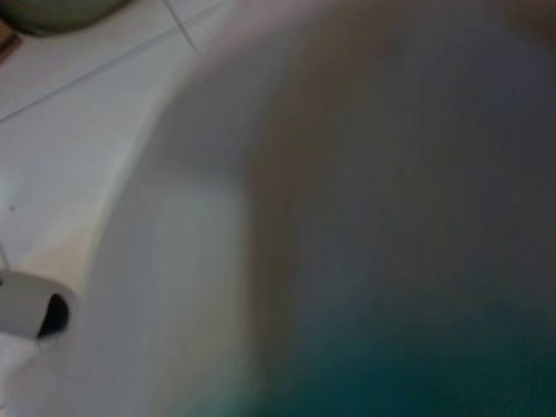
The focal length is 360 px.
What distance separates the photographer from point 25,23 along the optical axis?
0.890 meters

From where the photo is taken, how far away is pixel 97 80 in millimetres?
869

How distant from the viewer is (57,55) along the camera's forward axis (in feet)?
2.999

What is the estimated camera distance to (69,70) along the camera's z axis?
0.902 metres

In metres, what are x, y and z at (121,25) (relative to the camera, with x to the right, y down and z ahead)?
(-0.408, -0.464, 0.902)

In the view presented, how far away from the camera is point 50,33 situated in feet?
2.993

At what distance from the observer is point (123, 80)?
0.850 meters

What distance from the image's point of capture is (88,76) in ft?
2.893

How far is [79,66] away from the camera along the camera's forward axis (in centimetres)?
90.2

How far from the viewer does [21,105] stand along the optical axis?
89.6 centimetres
